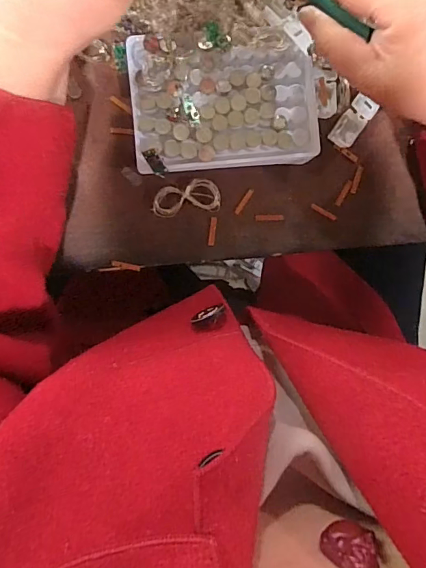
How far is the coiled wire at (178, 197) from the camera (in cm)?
33.4
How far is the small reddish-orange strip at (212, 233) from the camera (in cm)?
33.9
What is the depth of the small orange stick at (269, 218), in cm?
34.2
